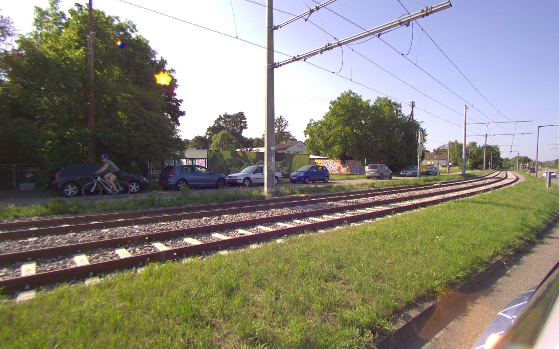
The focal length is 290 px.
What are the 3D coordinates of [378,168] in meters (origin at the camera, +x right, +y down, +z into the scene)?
(10.99, -0.25, 31.03)

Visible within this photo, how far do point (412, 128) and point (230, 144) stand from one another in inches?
1741

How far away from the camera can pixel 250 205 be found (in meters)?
11.5

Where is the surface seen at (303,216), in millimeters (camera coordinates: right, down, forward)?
(838, 1329, 8710)

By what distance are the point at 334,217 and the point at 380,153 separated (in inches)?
1594

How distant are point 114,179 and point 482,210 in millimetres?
13353

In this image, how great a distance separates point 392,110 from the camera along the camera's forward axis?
146 ft

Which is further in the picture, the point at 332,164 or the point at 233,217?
the point at 332,164

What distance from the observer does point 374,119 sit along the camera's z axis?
4516cm

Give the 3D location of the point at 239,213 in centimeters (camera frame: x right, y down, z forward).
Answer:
(-117, 129, 927)

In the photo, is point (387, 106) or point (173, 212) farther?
point (387, 106)

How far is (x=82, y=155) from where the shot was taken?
1635cm

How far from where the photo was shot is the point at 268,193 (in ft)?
44.1

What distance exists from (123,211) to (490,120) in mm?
47221

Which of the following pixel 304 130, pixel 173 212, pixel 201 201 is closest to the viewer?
pixel 173 212

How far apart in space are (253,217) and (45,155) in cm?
1249

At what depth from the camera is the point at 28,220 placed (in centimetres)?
762

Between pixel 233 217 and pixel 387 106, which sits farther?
pixel 387 106

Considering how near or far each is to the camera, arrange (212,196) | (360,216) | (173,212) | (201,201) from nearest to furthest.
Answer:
(360,216), (173,212), (201,201), (212,196)

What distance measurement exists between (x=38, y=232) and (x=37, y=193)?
9367mm

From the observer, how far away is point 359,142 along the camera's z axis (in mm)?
45312

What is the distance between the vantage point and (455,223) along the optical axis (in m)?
6.44

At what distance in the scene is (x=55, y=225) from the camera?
739cm
